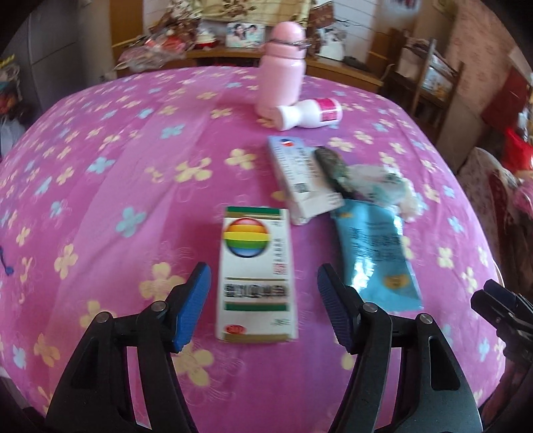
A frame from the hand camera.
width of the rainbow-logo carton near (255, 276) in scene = 5.1 centimeters
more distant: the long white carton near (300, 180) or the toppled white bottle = the toppled white bottle
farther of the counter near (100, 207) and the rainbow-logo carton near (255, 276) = the counter
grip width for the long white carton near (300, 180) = 5.0 centimeters
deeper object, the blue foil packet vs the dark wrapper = the dark wrapper
